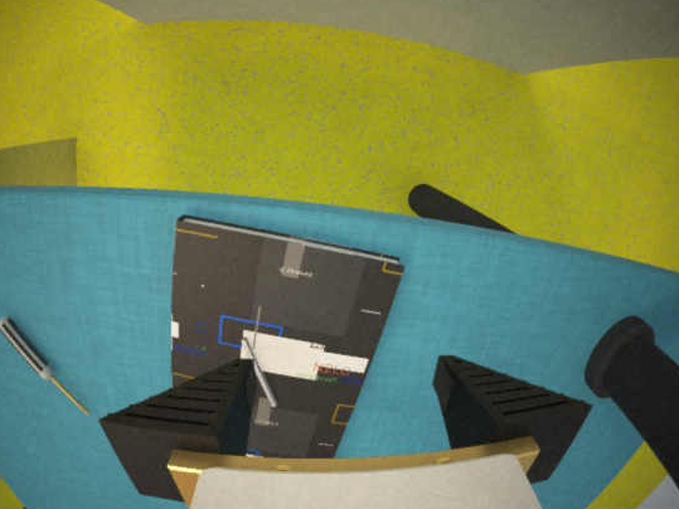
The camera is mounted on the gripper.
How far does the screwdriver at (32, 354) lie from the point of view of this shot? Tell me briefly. Estimated at 8.6 inches.
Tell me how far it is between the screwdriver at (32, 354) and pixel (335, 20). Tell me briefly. My estimate is 35.3 inches.
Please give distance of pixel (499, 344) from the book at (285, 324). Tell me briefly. Roughly 6.6 inches.
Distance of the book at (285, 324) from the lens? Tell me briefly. 8.6 inches from the camera.
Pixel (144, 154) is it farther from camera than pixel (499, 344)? Yep
